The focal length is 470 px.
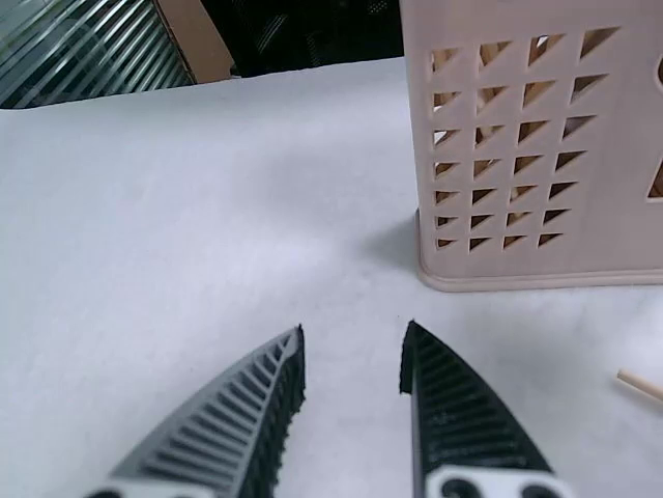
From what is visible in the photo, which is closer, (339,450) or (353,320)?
(339,450)

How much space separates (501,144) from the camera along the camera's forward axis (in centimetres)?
17.9

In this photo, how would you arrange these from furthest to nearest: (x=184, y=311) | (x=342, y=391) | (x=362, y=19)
(x=362, y=19) → (x=184, y=311) → (x=342, y=391)

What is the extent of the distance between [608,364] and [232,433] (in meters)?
0.178

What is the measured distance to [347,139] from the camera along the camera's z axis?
1.127ft

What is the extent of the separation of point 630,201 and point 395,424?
13.5 centimetres

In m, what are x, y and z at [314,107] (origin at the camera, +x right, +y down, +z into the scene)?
(-0.014, -0.117, 0.381)

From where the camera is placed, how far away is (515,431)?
8.8 cm

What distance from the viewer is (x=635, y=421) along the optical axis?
18.5cm

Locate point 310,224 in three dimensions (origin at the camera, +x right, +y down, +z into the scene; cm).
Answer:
(-1.4, -1.7, 29.3)

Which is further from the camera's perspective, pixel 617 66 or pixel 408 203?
pixel 408 203

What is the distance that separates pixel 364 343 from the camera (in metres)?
0.231

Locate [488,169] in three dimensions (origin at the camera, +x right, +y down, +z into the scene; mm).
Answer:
(63, -33, 188)

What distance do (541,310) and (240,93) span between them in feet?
1.037

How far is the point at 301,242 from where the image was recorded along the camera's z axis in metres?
0.285

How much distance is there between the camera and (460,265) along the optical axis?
0.748 feet

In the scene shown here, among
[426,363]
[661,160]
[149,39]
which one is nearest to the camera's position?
[426,363]

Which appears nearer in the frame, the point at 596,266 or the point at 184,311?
the point at 596,266

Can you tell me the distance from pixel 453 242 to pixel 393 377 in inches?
2.70

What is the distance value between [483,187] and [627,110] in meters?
0.055

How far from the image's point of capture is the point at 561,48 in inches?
5.96

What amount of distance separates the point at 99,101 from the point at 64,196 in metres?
0.146

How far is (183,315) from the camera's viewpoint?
0.266 m
